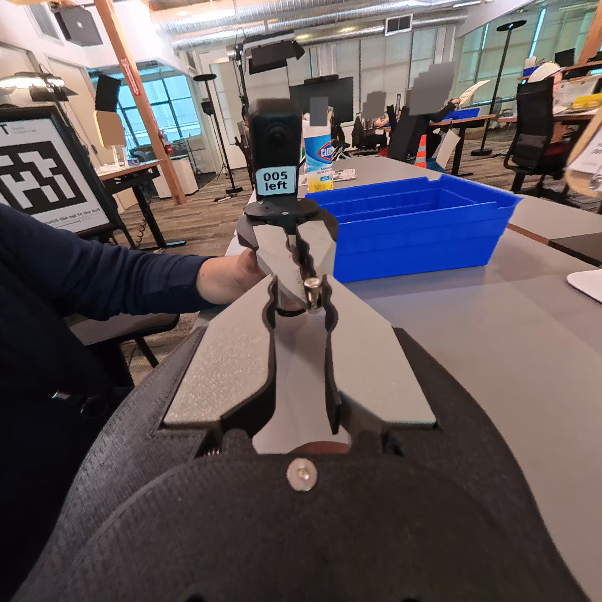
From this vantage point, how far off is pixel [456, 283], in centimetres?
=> 36.9 centimetres
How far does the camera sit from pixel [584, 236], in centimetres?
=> 43.4 centimetres
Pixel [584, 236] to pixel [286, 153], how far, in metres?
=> 0.541 metres
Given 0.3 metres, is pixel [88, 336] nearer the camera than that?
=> Nope
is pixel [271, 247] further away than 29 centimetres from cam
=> Nope
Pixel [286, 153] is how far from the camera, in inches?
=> 9.1 inches
